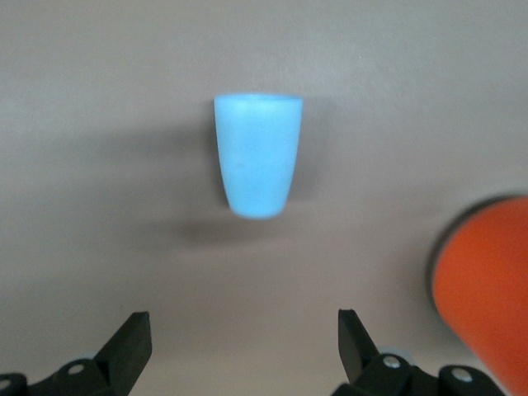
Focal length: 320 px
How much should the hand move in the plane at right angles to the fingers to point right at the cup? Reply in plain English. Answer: In the plane at right angles to the fingers, the tool must move to align with the cup by 0.006 m right and 0.082 m up.
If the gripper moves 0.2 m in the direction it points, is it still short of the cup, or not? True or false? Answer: false
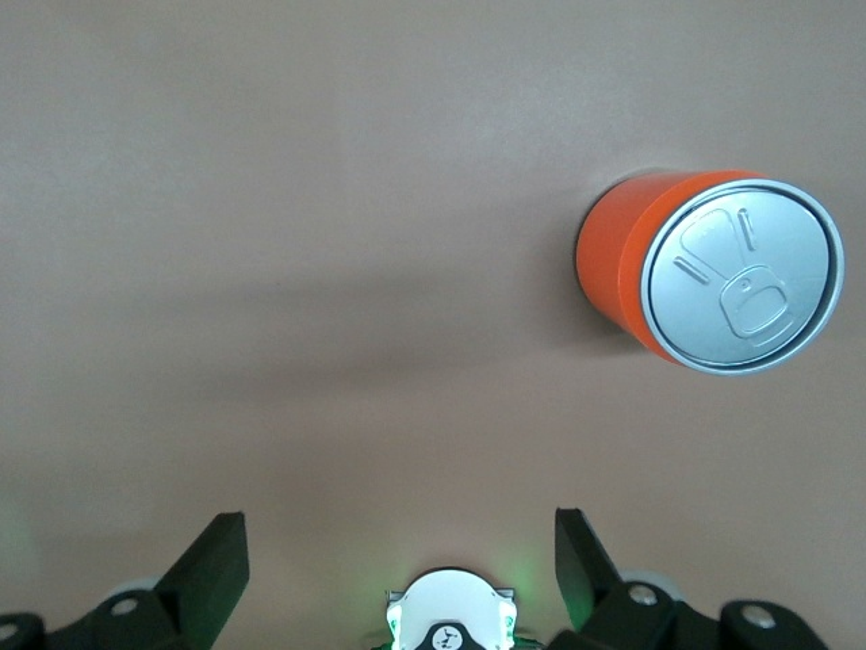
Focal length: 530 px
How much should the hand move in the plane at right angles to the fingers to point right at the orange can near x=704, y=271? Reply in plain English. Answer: In the plane at right angles to the fingers, the tool must move to align with the orange can near x=704, y=271 by 0.230 m right and 0.074 m up.
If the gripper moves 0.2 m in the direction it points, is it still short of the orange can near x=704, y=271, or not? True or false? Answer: true
